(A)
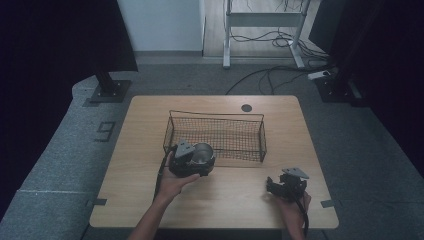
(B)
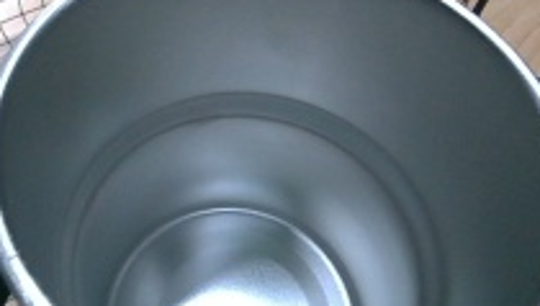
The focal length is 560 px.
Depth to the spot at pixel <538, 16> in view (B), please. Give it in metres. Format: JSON {"value_m": 0.389}
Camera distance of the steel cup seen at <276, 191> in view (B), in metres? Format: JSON {"value_m": 0.121}
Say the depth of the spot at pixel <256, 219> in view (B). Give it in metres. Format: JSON {"value_m": 0.123}
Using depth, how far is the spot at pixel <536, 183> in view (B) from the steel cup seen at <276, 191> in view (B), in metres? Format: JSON {"value_m": 0.054}
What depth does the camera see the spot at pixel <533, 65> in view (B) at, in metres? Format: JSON {"value_m": 0.355}
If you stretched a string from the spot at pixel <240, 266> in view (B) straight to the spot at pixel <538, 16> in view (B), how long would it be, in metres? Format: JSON {"value_m": 0.350}
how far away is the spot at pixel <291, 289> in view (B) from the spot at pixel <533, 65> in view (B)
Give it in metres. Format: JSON {"value_m": 0.297}
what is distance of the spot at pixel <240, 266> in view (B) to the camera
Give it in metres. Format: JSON {"value_m": 0.121}
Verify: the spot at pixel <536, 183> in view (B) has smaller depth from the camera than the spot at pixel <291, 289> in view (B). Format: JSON {"value": true}
